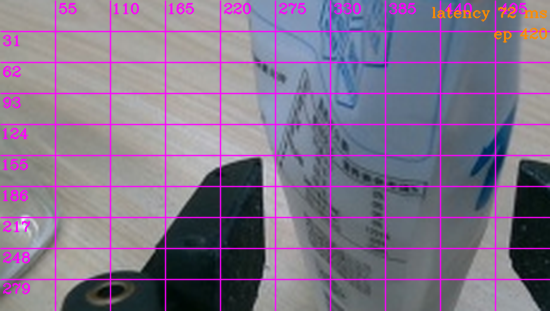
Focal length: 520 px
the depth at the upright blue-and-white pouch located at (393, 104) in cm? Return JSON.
{"estimate_cm": 7.2}
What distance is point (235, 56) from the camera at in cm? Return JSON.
{"estimate_cm": 28.3}
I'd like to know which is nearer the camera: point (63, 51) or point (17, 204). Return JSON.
{"estimate": "point (17, 204)"}
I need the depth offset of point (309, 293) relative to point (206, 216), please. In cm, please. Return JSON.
{"estimate_cm": 11.1}
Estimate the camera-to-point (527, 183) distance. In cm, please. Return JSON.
{"estimate_cm": 9.0}
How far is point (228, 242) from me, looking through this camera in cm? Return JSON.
{"estimate_cm": 7.7}
